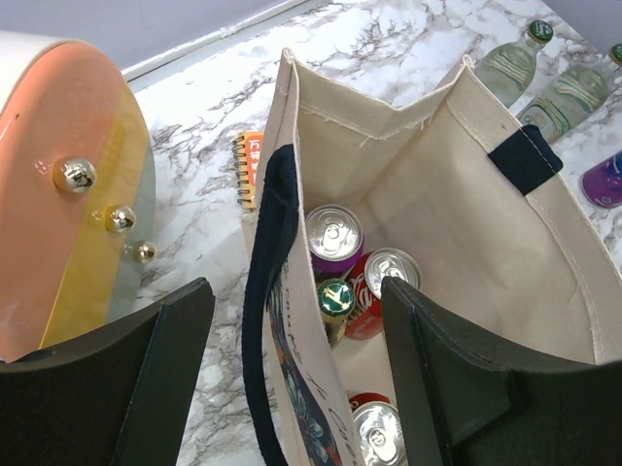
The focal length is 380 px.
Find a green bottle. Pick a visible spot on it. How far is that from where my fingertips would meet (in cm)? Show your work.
Where the fingertips would meet: pixel (296, 285), depth ≈ 14.9 cm
Green bottle: pixel (579, 91), depth ≈ 44.1 cm
Forward = object depth − fingertip depth = 44.1 − 14.9 = 29.2 cm
Right of the fingertips ≈ 31.8 cm
Down from the fingertips ≈ -19.0 cm
Straight-line distance = √(forward² + right² + down²) = √(29.2² + 31.8² + (-19.0)²) = 47.2 cm
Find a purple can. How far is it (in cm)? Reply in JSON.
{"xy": [333, 228], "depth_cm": 34.2}
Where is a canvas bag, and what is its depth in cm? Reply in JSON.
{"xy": [452, 184], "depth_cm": 29.6}
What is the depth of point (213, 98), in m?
0.50
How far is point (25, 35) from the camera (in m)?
0.22
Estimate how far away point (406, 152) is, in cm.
32.3
